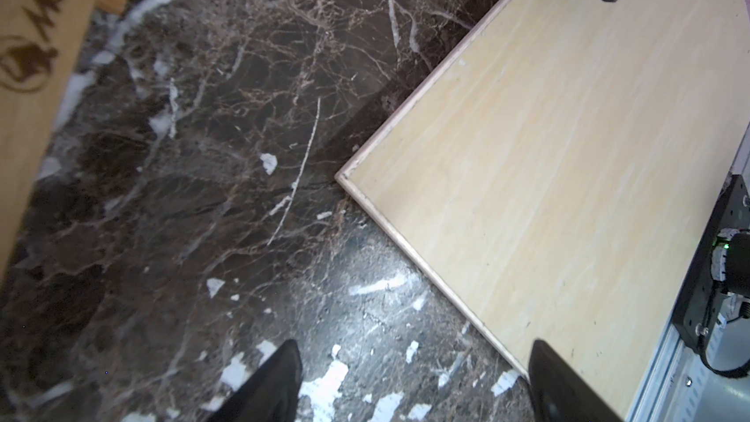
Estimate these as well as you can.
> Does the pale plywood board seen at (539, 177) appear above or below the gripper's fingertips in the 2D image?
Above
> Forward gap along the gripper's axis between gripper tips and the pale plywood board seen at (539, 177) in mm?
118 mm
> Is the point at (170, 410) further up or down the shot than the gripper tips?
Down
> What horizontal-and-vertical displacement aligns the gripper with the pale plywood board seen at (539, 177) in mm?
Right by 85 mm; up by 3 mm
